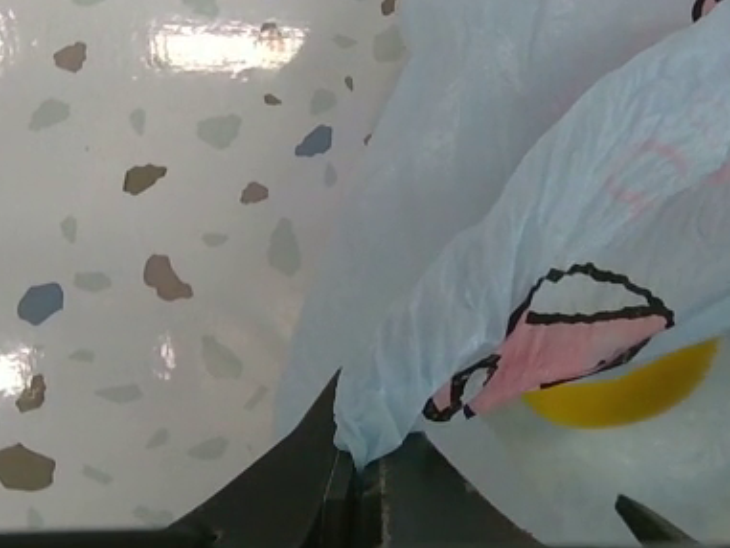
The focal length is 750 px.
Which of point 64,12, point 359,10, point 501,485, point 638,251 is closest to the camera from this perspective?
point 638,251

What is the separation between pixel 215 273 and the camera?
0.272 meters

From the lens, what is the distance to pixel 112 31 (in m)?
0.250

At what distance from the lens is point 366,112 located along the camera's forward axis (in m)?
0.280

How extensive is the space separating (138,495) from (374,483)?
0.211m

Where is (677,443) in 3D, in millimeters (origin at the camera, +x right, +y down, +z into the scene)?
(148, 80, 345)

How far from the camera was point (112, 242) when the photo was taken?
0.852ft

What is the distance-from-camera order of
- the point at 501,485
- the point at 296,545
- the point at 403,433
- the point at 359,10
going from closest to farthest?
the point at 296,545 → the point at 403,433 → the point at 359,10 → the point at 501,485

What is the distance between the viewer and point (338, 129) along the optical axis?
277 millimetres

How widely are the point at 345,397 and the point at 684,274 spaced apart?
6.3 centimetres

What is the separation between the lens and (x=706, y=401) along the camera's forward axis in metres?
0.347

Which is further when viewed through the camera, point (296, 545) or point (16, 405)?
point (16, 405)

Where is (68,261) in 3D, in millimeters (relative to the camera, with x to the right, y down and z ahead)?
(-99, -4, 257)

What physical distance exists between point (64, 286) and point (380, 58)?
13.8 cm

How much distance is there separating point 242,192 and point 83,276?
6.1 centimetres

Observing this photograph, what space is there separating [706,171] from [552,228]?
0.036 metres

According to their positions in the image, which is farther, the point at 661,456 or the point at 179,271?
the point at 661,456

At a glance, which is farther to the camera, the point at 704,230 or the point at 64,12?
the point at 64,12

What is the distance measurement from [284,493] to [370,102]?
21.3 cm

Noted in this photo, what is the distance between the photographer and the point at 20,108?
24.5 centimetres

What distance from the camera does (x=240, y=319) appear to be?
276 mm

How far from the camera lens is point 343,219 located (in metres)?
0.280

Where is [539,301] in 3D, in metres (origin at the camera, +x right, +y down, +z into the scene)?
(0.027, 0.004, 0.114)
